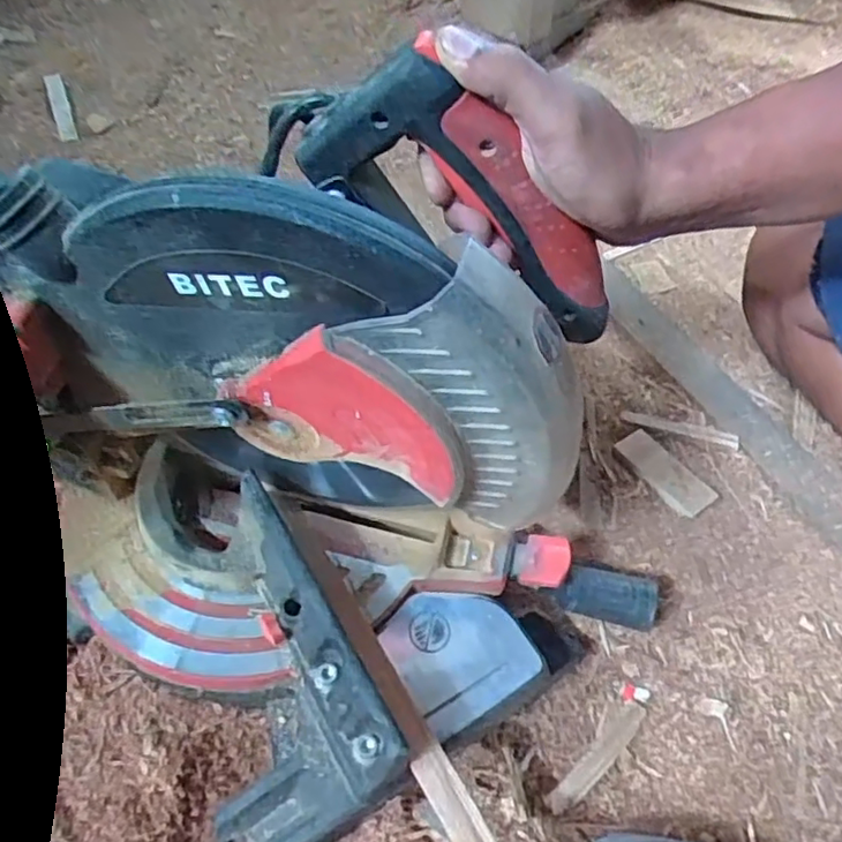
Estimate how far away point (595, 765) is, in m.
0.489
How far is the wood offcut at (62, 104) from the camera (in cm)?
87.1
